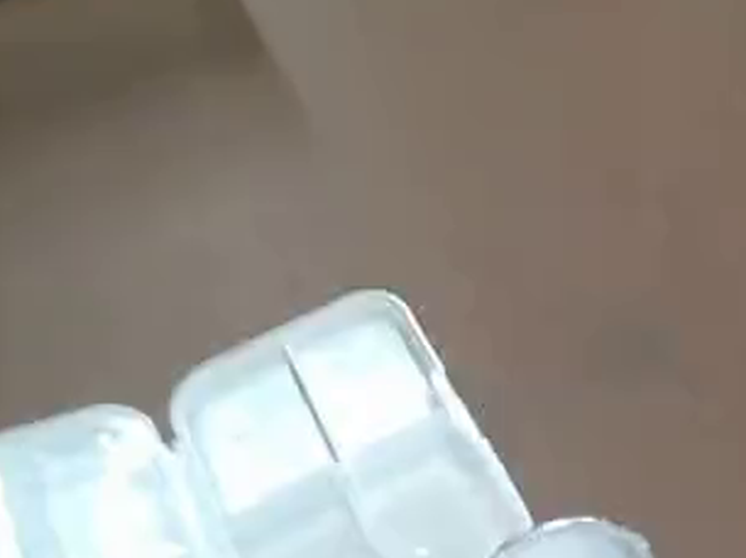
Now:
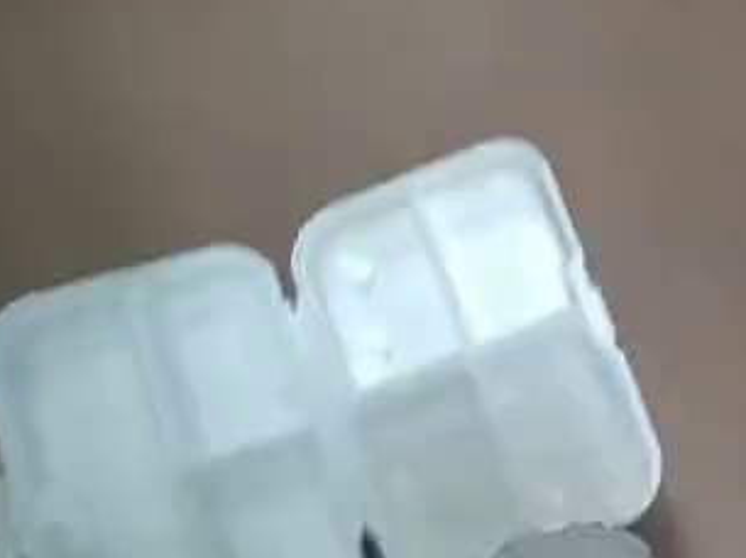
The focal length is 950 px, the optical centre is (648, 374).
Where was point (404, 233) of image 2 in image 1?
[278, 385]
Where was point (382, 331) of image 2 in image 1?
[257, 464]
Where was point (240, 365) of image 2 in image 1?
[114, 507]
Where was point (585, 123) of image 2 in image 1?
[440, 296]
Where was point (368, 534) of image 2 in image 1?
out of view
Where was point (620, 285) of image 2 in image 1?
[481, 415]
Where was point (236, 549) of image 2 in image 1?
out of view
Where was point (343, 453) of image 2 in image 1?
out of view
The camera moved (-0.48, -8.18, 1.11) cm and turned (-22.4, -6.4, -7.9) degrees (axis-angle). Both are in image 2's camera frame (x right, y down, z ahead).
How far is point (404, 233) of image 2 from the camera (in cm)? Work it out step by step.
Same point in image 1: (278, 385)
Lens distortion: small
Without the rotation = (278, 385) rotated by (22.4, 6.4, 7.9) degrees = (399, -45)
Parallax in y = -45 - 233 = -278 px
Pixels from centre = -45 - 374 = -419 px
Depth = (focal length * move down - pixels from centre * move ahead) / parallax = (950 * (-8.18) - (-419) * 1.11) / (-278) = (-7771 - (-465.09)) / (-278) = -7305.91 / (-278) = 26.3 cm
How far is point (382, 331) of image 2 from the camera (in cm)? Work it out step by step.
Same point in image 1: (257, 464)
Lens distortion: small
Without the rotation = (257, 464) rotated by (22.4, 6.4, 7.9) degrees = (378, 39)
Parallax in y = 39 - 331 = -292 px
Pixels from centre = 39 - 374 = -335 px
Depth = (focal length * move down - pixels from centre * move ahead) / parallax = (950 * (-8.18) - (-335) * 1.11) / (-292) = (-7771 - (-371.85)) / (-292) = -7399.15 / (-292) = 25.3 cm
